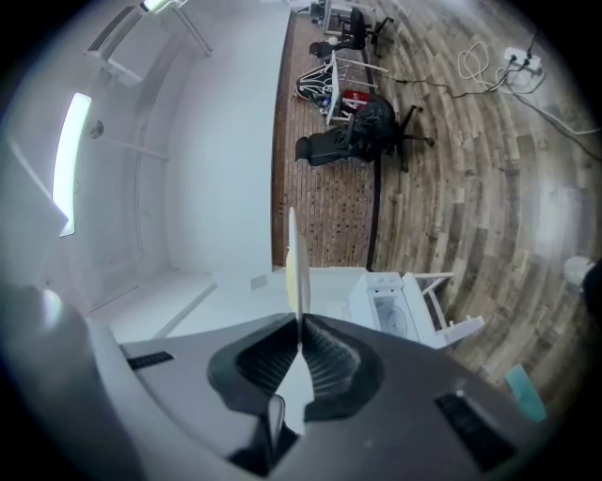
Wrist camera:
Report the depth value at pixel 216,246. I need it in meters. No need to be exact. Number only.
1.74
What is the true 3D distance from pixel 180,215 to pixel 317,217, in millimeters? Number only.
1963
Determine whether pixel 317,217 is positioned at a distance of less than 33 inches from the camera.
No.
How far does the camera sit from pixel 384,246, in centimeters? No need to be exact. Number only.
165
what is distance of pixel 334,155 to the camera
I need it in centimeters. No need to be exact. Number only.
123
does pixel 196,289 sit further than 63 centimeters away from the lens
Yes.
